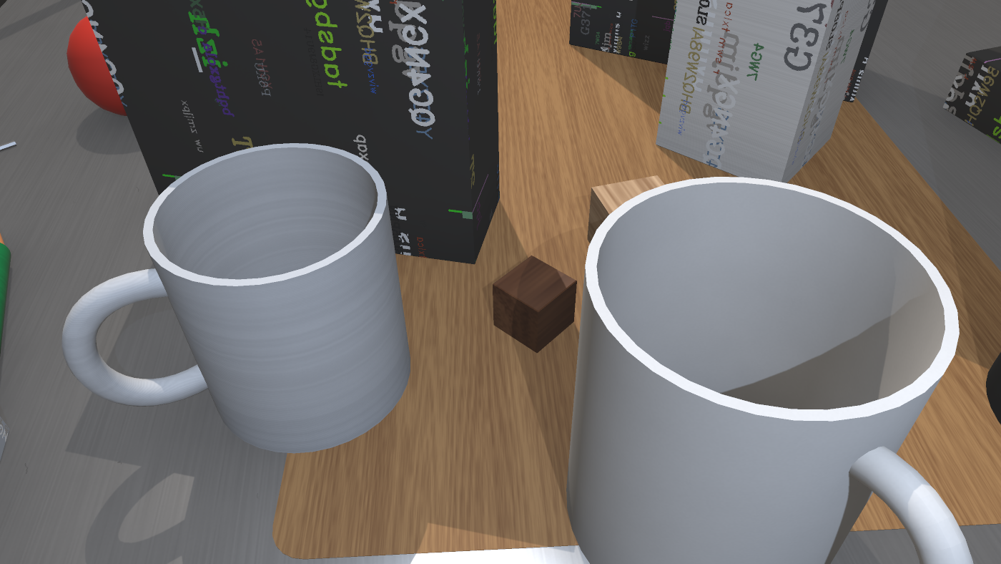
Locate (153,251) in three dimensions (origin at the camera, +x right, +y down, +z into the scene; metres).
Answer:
(-0.109, -0.010, 0.231)

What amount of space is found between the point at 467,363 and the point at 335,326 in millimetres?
80

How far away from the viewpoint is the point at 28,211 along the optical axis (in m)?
0.392

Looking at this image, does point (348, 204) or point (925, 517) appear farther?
point (348, 204)

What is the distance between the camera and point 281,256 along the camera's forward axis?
0.308 meters

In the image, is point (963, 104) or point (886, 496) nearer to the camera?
point (886, 496)

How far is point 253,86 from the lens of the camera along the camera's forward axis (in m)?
0.313

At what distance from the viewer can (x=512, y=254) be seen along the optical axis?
1.180ft

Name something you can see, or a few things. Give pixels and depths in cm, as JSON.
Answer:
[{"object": "cube", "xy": [534, 303], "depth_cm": 29.8}]

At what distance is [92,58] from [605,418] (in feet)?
1.258

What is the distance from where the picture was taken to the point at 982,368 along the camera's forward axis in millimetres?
302

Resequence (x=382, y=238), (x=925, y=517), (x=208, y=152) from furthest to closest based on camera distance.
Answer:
(x=208, y=152) > (x=382, y=238) > (x=925, y=517)

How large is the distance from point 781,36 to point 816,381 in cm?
18.4

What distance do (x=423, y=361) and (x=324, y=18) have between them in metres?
0.142

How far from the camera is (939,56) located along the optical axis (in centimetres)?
51.1

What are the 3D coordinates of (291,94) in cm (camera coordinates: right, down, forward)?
(-8.9, -7.9, 31.1)

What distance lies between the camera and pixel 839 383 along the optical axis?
0.234 meters

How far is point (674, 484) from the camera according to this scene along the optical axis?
18.3 centimetres
